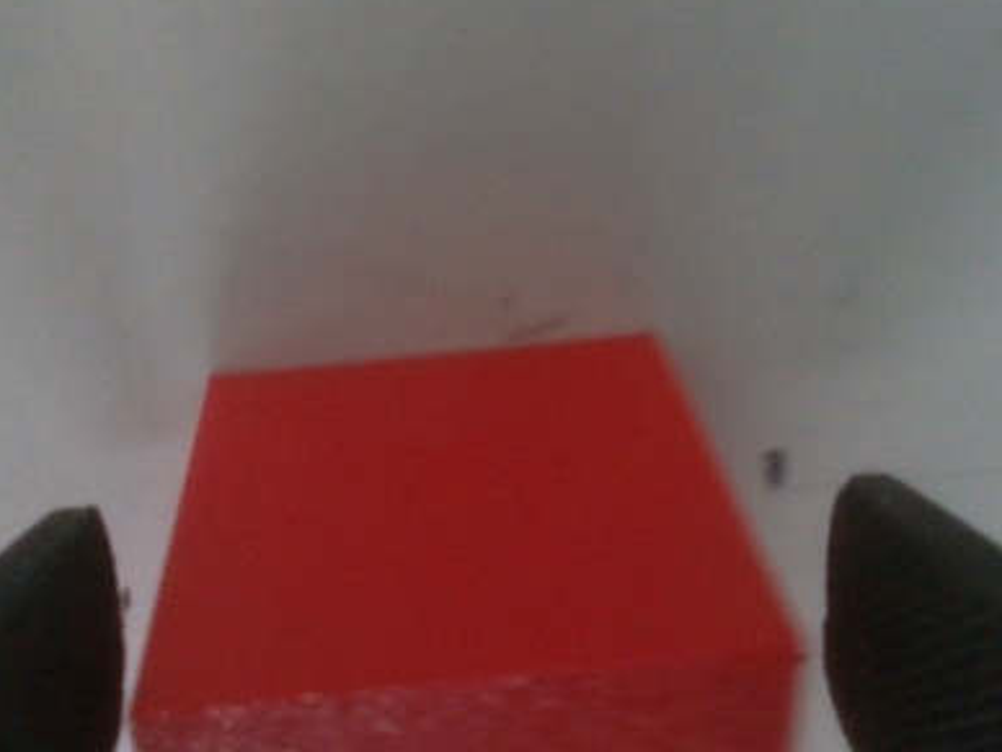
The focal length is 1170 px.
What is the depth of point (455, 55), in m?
0.113
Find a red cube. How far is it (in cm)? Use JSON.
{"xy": [460, 533], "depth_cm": 10.6}
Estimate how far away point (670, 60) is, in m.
0.115
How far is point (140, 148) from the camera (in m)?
0.114
